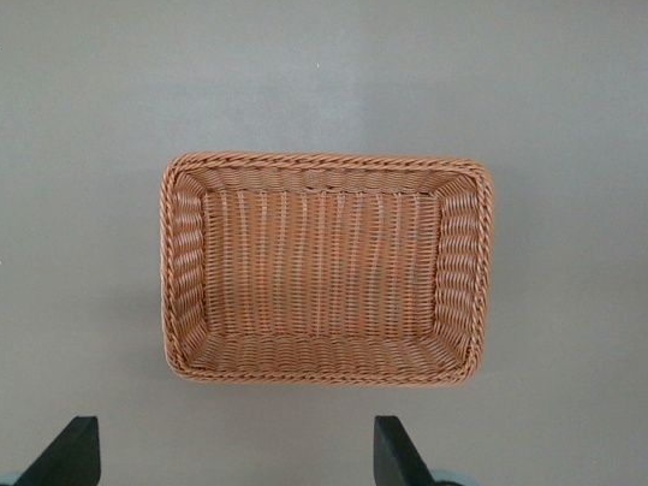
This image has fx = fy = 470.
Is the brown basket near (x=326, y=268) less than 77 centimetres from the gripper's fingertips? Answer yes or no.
yes

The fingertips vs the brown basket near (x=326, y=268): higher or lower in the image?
lower

